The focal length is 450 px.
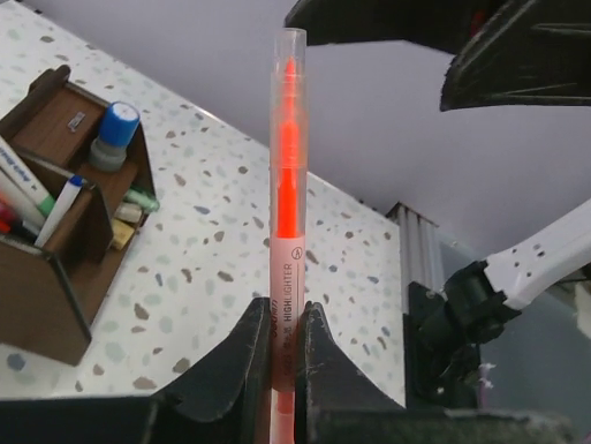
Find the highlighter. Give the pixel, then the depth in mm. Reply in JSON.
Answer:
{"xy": [286, 185], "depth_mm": 117}

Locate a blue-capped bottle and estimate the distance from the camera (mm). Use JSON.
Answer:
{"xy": [115, 133], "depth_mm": 404}

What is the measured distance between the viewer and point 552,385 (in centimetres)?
73.8

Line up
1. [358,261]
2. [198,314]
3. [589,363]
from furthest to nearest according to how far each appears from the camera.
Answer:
[589,363], [358,261], [198,314]

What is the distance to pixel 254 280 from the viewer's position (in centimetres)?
55.7

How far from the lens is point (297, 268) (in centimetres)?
12.3

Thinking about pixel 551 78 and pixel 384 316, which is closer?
pixel 551 78

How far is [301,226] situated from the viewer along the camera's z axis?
12.2 cm

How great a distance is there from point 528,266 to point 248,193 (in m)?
0.384

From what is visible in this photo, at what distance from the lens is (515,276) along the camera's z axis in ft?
1.702

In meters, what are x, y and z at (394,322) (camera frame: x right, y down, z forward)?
(0.144, 0.146, 0.642)

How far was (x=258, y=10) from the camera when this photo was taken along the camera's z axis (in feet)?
2.229

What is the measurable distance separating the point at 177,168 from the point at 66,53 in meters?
0.240

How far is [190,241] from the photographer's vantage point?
548mm

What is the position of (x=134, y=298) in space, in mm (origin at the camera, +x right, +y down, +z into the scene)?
(-164, 78, 462)

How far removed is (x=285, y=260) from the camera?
0.397 feet

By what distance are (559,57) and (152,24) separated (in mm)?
692

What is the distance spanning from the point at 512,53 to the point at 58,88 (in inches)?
15.14

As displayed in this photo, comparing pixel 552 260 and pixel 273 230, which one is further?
pixel 552 260
